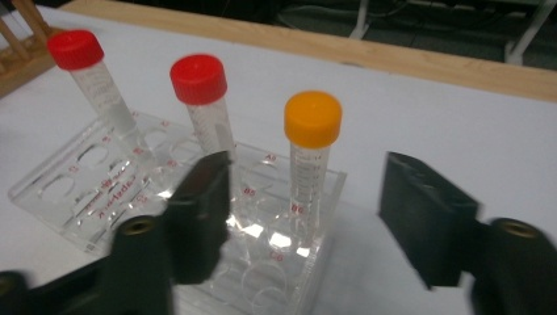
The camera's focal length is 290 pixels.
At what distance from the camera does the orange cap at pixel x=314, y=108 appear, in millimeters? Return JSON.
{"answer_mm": 102}
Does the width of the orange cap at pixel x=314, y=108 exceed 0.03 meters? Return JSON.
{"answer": false}
